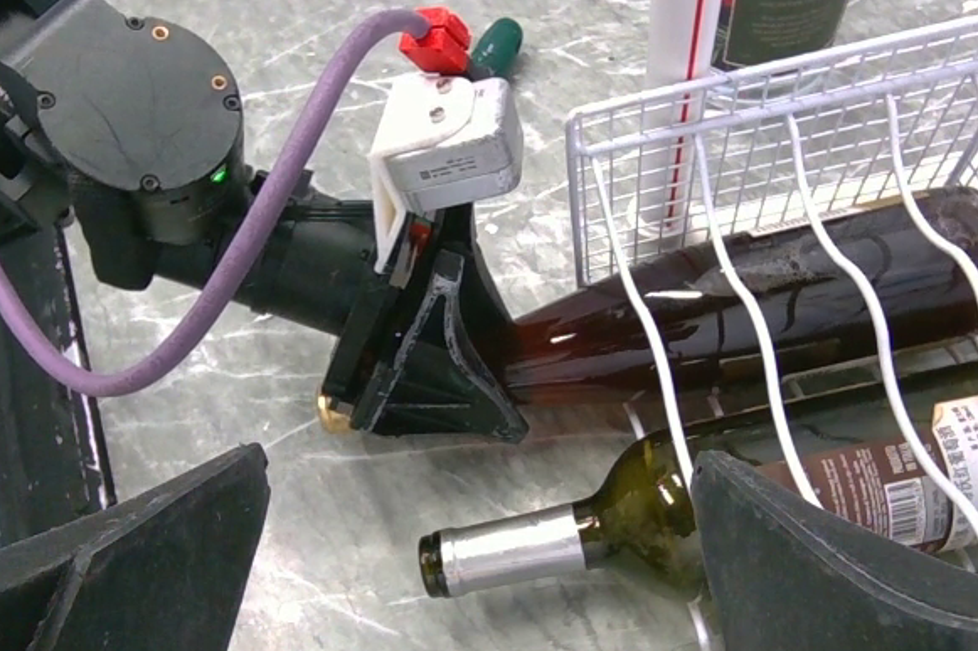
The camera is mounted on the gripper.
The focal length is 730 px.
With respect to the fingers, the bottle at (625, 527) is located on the right.
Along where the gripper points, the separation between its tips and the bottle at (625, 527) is 6.4 cm.
